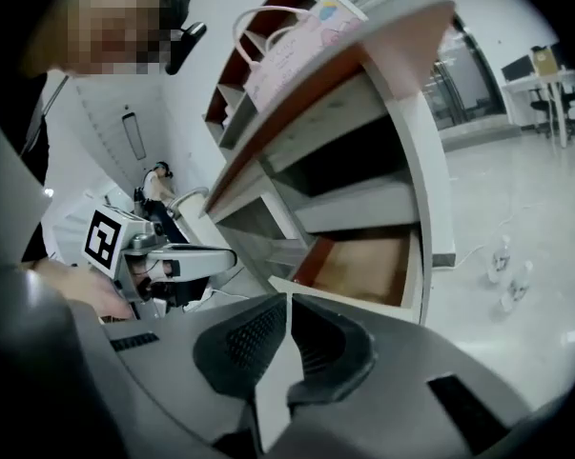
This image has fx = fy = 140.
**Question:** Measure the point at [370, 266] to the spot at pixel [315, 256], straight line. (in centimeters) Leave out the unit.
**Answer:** 10.9

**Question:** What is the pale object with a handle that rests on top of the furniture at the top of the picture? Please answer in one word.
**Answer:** Bag

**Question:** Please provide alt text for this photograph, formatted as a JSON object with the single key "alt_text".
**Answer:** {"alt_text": "Wide-angle view past a dark gripper towards a tilted piece of furniture in a bright room with people on the left."}

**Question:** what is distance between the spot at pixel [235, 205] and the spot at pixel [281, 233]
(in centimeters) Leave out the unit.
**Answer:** 62.7

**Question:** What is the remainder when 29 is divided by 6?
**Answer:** The remainder when 29 is divided by 6 is 5.

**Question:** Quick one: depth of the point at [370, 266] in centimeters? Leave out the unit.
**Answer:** 22.8

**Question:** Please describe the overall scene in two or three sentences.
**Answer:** The photograph shows a bright indoor room through a wide-angle lens, with the dark jaws of a gripper in the foreground. A piece of furniture with open compartments stands at the centre, appearing tilted, and a patterned bag rests on top of it. People are visible on the left, while a desk with a monitor stands in the background on the right.

